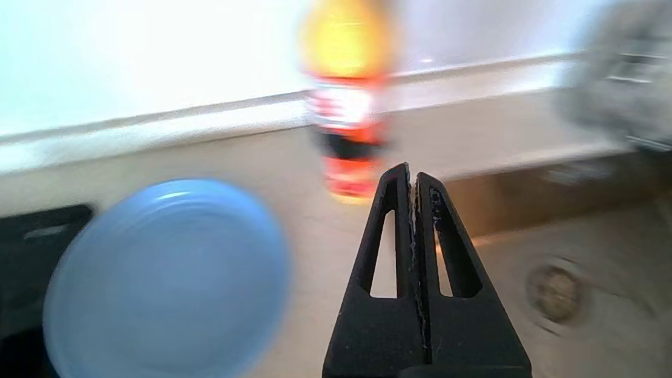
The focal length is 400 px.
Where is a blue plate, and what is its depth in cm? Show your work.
Location: (163, 283)
Edges: (50, 279), (289, 287)
Size in pixels = sqrt((289 - 50)^2 + (287 - 279)^2) = 239 px
True size ≈ 20.3 cm
Distance from the camera = focal length * true size / size in pixels = 400 * 20.3 / 239 = 34.0 cm
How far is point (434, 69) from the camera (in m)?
0.431
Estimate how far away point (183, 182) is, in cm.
38.4
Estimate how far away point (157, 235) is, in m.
0.374
